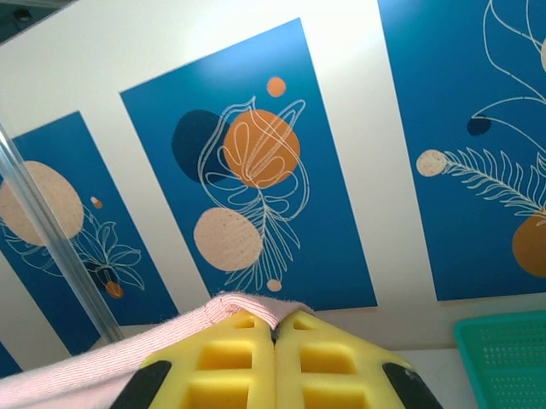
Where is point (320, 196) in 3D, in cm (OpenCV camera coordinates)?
(10.0, -1.7, 68.7)

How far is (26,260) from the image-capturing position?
86.7cm

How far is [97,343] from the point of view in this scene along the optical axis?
100.2 centimetres

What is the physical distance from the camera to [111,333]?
1.033 meters

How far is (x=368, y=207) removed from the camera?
26.31 inches

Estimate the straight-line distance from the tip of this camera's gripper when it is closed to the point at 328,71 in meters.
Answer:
0.572

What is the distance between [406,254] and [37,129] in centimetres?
91.1

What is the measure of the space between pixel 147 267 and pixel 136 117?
0.405 meters

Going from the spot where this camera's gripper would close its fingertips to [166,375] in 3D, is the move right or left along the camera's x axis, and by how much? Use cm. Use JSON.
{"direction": "left", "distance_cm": 2.0}

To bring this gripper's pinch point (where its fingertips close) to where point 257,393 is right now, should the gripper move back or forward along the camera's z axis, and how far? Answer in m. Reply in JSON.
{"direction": "back", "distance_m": 0.039}

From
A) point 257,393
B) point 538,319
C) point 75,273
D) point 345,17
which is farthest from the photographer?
point 75,273

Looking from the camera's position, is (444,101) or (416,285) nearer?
(444,101)

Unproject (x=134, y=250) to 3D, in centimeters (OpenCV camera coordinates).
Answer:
(-36.6, 12.4, 89.2)

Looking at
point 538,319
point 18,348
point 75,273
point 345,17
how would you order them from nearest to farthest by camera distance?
1. point 345,17
2. point 538,319
3. point 18,348
4. point 75,273

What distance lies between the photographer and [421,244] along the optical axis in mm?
669

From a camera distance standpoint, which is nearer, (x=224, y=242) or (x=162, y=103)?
(x=162, y=103)

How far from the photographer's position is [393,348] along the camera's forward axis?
78.8 cm

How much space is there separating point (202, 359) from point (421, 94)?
60.5 centimetres

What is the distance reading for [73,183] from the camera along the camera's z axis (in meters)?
0.855

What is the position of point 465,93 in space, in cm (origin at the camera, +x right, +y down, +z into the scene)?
(31.9, -18.3, 54.6)

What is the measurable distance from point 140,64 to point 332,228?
52.1 cm

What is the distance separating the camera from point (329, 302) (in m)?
0.786

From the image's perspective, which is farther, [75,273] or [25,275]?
[75,273]

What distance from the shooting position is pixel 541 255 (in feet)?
2.018

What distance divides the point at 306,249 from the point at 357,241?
0.113m

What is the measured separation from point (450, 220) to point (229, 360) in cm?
66.2

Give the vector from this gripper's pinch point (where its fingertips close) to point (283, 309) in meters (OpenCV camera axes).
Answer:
(0.002, -0.007, -0.008)
